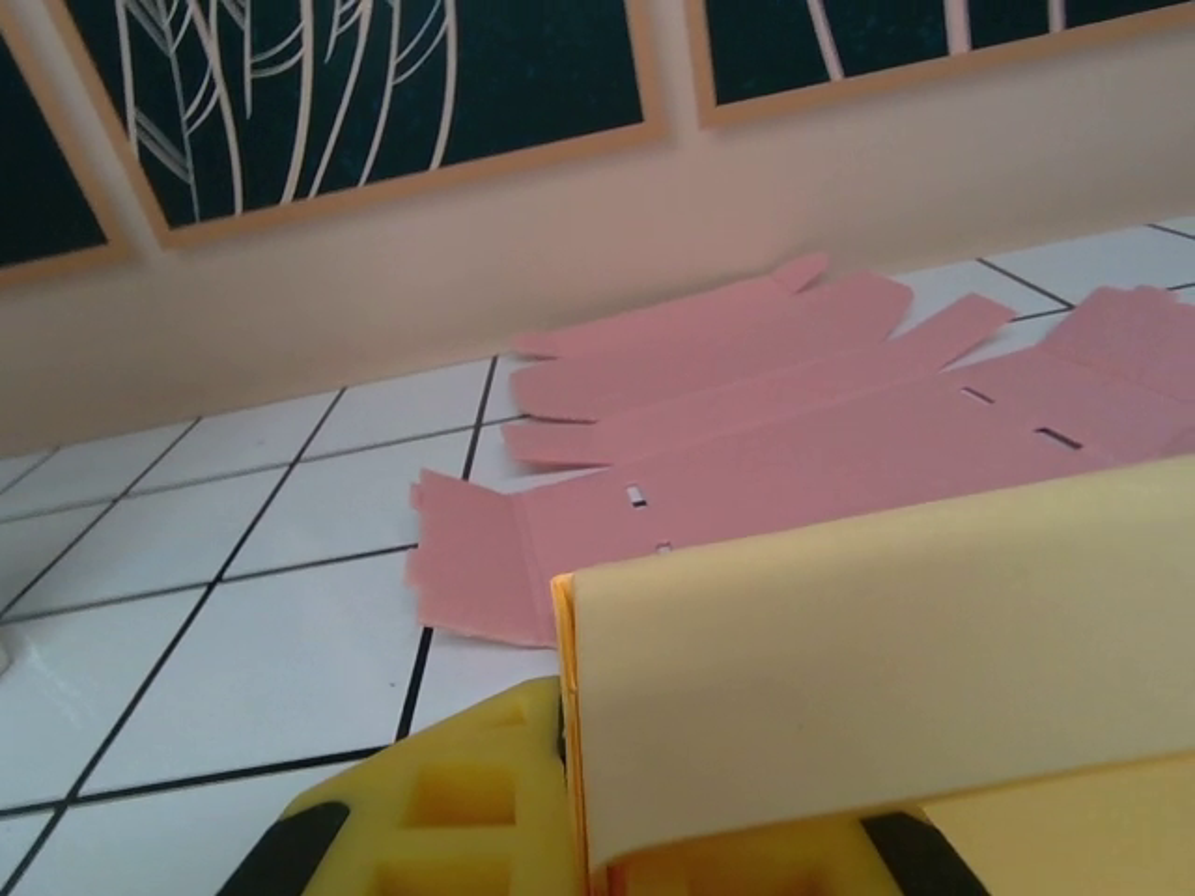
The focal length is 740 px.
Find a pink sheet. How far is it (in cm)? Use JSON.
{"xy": [637, 434], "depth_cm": 33.0}
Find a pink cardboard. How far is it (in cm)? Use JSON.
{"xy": [669, 322], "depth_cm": 44.6}
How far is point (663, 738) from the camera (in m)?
0.06
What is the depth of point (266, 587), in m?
0.29
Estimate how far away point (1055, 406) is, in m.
0.28
